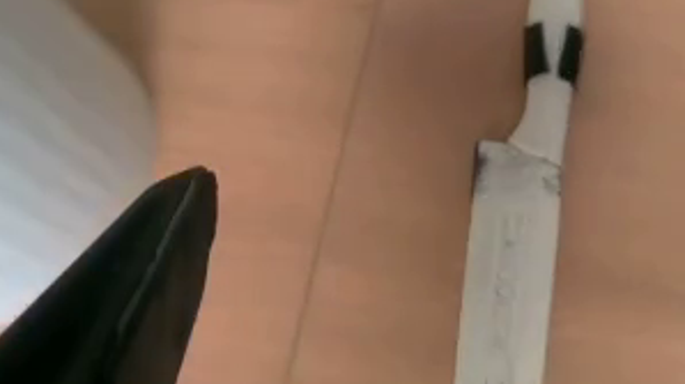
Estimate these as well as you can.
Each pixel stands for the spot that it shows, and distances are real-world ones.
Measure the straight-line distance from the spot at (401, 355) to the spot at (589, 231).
11.2 cm
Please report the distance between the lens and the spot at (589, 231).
36.3 cm
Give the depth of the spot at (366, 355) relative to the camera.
35.8 cm
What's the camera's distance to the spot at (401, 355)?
35.5 cm
